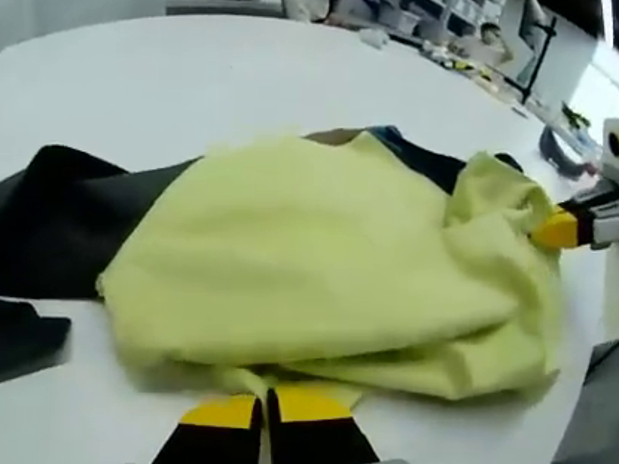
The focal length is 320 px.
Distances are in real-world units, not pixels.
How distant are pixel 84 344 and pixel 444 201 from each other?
12.10 inches

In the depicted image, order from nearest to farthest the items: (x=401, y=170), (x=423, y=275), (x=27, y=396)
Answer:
(x=27, y=396) → (x=423, y=275) → (x=401, y=170)

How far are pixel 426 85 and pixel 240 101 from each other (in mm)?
561

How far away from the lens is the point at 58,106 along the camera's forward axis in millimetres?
257

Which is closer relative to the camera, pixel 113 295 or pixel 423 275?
pixel 113 295

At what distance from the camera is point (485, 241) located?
183mm

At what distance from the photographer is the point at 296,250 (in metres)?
0.178

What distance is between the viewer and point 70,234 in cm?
14.7

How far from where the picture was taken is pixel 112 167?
179 millimetres

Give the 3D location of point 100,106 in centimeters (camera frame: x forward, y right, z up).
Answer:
(27.0, -22.2, 14.3)

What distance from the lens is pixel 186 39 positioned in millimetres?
517

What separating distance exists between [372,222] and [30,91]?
0.467 meters

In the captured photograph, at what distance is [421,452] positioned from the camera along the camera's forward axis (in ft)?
0.425

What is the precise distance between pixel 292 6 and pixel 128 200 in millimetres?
1682

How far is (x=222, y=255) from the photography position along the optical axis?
158mm

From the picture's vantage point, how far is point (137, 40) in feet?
1.563

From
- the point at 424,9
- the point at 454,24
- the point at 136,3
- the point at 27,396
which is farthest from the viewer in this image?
the point at 454,24

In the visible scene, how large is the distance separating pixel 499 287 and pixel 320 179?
14.8 centimetres

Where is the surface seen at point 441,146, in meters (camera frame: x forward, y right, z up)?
(0.407, 0.188, 0.120)

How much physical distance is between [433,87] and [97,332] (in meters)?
0.845

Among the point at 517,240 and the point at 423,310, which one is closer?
the point at 423,310

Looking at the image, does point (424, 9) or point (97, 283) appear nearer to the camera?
point (97, 283)

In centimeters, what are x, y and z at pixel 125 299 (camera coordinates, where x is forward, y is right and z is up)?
(12.6, -8.4, -3.1)
